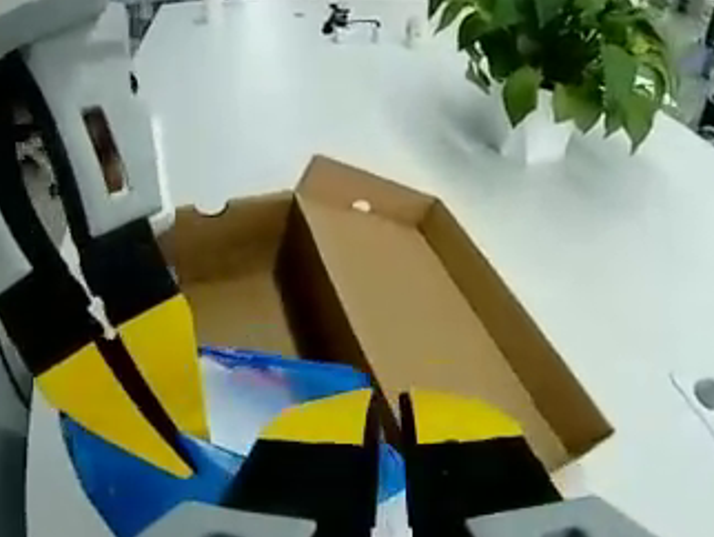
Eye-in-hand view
- the spot at (222,116) camera distance: 70.5 cm.
- the spot at (650,400) distance from viewpoint: 35.7 cm.
- viewer distance to the spot at (692,9): 391.0 cm.
- larger camera distance the spot at (429,85) or the spot at (597,163): The spot at (429,85).
